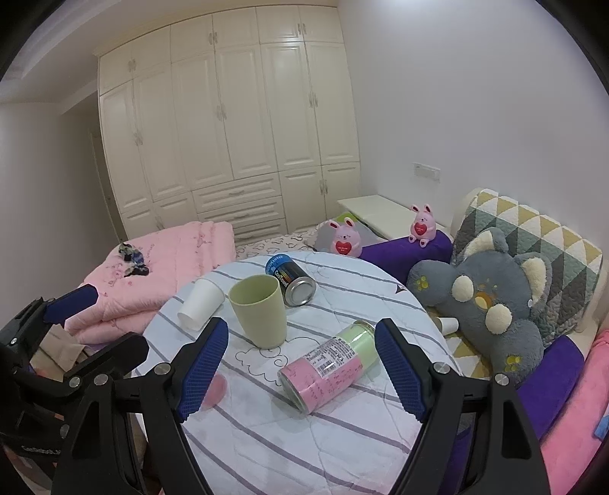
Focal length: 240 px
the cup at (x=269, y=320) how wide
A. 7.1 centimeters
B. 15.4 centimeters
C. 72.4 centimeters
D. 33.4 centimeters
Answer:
A
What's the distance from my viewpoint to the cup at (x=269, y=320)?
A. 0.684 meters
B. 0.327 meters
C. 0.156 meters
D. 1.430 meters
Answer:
B
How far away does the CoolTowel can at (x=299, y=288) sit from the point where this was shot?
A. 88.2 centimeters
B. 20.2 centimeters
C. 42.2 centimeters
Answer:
C
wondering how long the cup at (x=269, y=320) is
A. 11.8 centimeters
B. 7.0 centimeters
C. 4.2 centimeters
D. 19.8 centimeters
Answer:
A
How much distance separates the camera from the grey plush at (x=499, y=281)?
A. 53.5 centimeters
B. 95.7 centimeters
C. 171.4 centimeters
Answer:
A
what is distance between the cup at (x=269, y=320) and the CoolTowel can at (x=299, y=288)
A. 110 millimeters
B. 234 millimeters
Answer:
A
